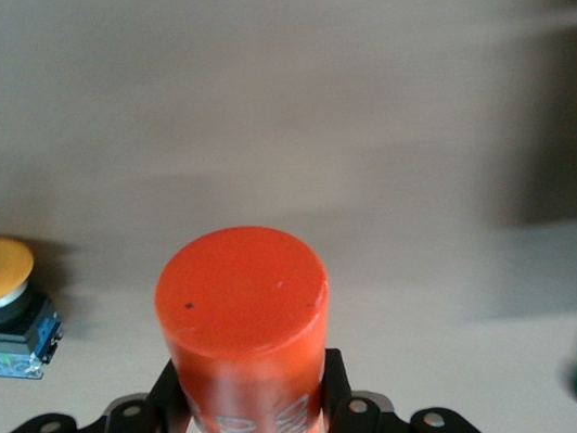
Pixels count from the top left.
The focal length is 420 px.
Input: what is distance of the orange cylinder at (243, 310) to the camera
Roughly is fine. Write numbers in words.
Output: one hundred three millimetres
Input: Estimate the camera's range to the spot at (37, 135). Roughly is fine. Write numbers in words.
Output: one hundred seventy-nine millimetres
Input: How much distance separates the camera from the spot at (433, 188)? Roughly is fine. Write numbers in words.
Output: one hundred ninety-eight millimetres
